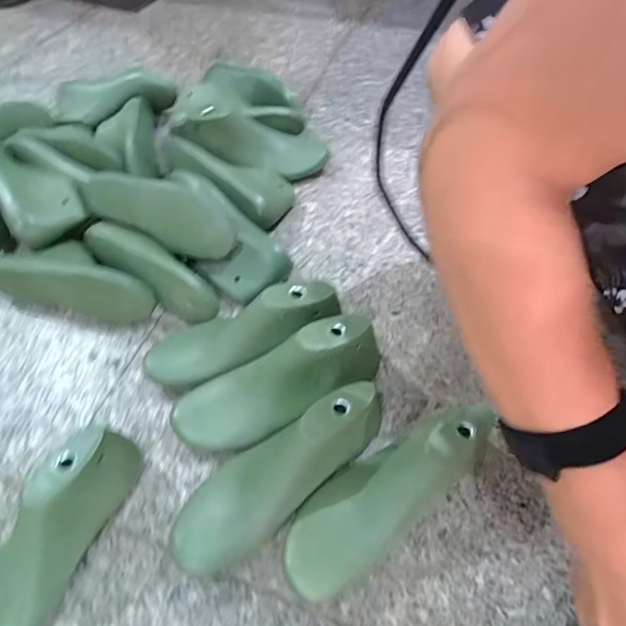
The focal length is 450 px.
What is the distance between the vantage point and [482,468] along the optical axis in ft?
1.35

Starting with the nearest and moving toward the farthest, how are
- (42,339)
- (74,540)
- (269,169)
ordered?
(74,540) → (42,339) → (269,169)

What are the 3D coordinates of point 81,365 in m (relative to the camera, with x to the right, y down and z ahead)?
(-0.257, 0.058, 0.502)

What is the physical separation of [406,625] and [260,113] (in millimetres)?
628

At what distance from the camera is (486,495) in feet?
1.31

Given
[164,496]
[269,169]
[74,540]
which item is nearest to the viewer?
[74,540]

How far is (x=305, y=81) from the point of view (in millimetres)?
825

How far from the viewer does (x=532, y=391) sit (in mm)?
219

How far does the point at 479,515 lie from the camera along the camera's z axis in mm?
392

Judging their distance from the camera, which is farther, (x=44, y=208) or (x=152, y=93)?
(x=152, y=93)

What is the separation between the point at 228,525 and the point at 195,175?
404mm

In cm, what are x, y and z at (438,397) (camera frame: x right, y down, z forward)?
(12.6, 8.5, 45.4)

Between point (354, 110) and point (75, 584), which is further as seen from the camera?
point (354, 110)

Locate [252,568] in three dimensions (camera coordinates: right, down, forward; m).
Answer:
(-0.051, 0.214, 0.379)

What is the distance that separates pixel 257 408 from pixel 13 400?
0.28 meters

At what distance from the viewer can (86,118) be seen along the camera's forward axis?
28.71 inches

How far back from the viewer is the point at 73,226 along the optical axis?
1.823ft

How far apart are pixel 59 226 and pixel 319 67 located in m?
0.57

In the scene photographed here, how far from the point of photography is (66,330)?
20.87 inches

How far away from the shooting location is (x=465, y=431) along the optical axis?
0.35m

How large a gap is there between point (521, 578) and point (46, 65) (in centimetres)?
115.2

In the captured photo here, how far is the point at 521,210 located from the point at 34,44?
1177mm

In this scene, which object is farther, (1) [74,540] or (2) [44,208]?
(2) [44,208]
